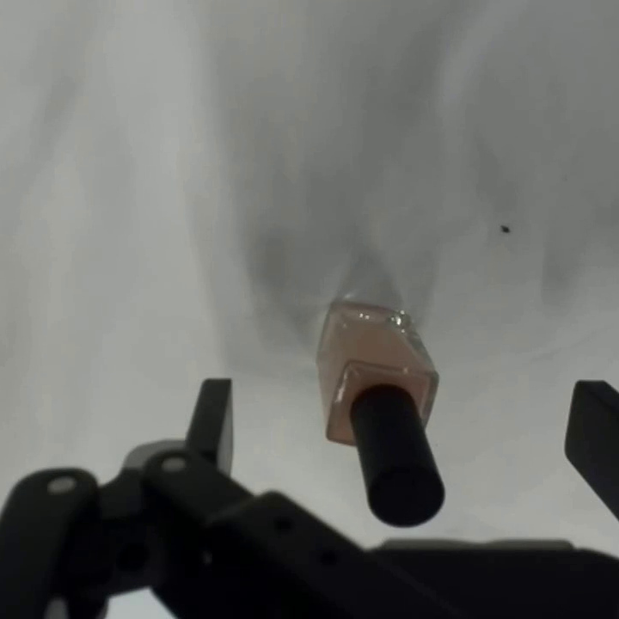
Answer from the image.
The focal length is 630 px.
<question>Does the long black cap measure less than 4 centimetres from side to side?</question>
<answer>Yes.</answer>
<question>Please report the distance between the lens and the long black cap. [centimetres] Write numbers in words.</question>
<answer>Fourteen centimetres.</answer>
